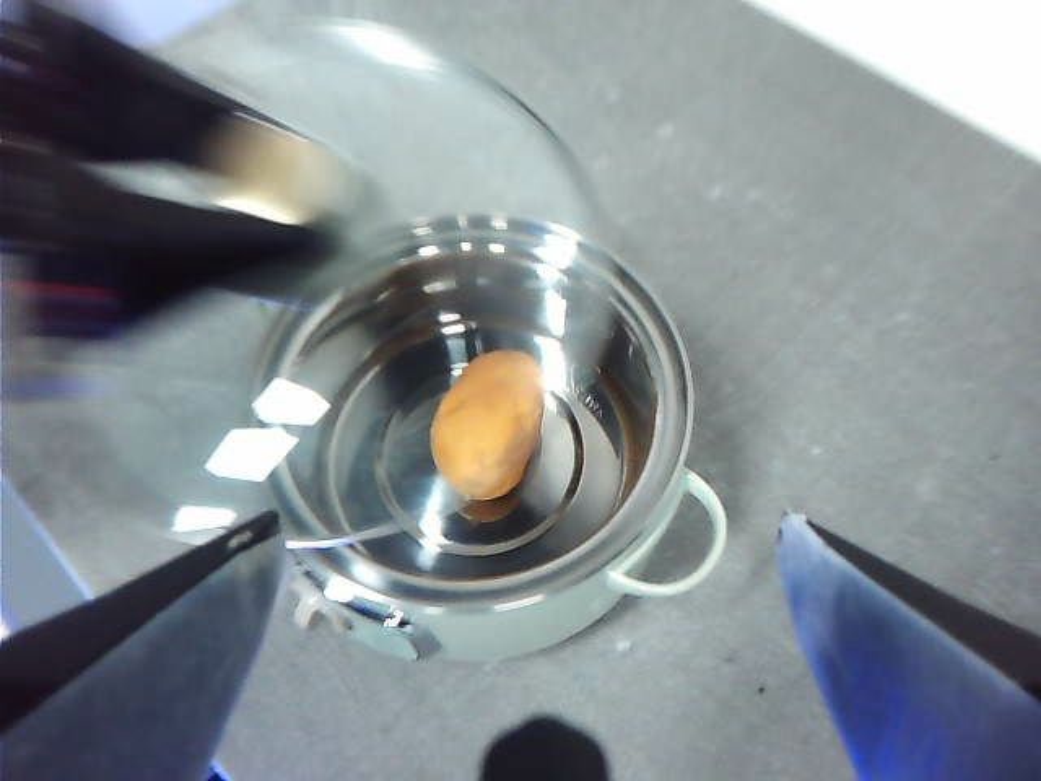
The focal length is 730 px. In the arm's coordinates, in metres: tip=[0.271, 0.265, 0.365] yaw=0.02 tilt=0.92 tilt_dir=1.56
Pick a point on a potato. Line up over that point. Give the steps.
Potato: pixel (485, 423)
Spot straight below the gripper: (502, 743)
Offset right in the picture: about -0.015 m
Offset up in the picture: about 0.153 m
Picture right, in the arm's axes = (cos(yaw), sin(yaw)) = (cos(0.02), sin(0.02)) = (1.000, 0.020)
Picture up, in the arm's axes = (-sin(yaw), cos(yaw)) = (-0.020, 1.000)
Move = offset right * picture right + offset up * picture up = -0.015 * (1.000, 0.020) + 0.153 * (-0.020, 1.000) = (-0.018, 0.153) m
Goal = tip + move = (0.271, 0.265) + (-0.018, 0.153) = (0.253, 0.418) m
Distance to move = sqrt((-0.018)^2 + 0.153^2) = 0.154 m
Already lined up (within 0.02 m)? 0.154 >= 0.02, so no
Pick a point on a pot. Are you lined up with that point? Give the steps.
Pot: pixel (500, 272)
Spot straight below the gripper: (502, 743)
Offset right in the picture: about -0.010 m
Offset up in the picture: about 0.246 m
Picture right, in the arm's axes = (cos(yaw), sin(yaw)) = (cos(0.02), sin(0.02)) = (1.000, 0.020)
Picture up, in the arm's axes = (-sin(yaw), cos(yaw)) = (-0.020, 1.000)
Move = offset right * picture right + offset up * picture up = -0.010 * (1.000, 0.020) + 0.246 * (-0.020, 1.000) = (-0.015, 0.246) m
Goal = tip + move = (0.271, 0.265) + (-0.015, 0.246) = (0.256, 0.511) m
Distance to move = sqrt((-0.015)^2 + 0.246^2) = 0.246 m
Lined up (within 0.02 m)? 0.246 >= 0.02, so no
